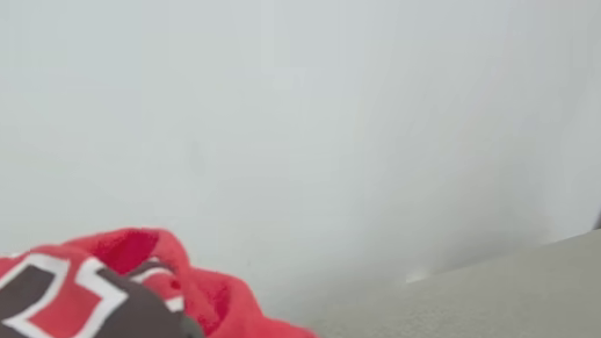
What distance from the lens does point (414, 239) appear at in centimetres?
111.7

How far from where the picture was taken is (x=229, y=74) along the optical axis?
693mm

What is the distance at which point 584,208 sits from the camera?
1.649m

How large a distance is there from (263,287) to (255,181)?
175 millimetres

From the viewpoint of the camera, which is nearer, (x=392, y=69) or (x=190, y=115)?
(x=190, y=115)

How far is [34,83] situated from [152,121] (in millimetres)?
145

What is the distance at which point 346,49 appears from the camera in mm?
823

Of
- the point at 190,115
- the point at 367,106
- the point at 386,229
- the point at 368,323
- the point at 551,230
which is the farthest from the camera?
the point at 551,230

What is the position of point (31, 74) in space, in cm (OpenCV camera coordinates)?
(-24.9, -9.4, 51.7)

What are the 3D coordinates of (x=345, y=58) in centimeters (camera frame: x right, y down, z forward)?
(5.2, -14.1, 82.9)

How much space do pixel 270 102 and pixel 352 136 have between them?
17.8 cm

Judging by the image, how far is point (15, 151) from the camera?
0.521 m

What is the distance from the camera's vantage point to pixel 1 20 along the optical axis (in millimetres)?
486

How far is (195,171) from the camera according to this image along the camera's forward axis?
69.7 cm

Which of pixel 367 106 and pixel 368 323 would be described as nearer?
pixel 368 323

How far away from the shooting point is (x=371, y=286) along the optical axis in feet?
3.498

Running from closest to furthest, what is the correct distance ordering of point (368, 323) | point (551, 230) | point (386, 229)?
point (368, 323) < point (386, 229) < point (551, 230)

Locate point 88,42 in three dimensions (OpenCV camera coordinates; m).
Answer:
(-0.204, -0.127, 0.553)

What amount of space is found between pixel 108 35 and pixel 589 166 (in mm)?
1326

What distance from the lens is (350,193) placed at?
93.4 centimetres

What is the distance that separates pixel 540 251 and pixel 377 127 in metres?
0.278

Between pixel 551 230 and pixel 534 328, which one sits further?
pixel 551 230

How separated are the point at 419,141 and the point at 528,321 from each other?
1.442 ft
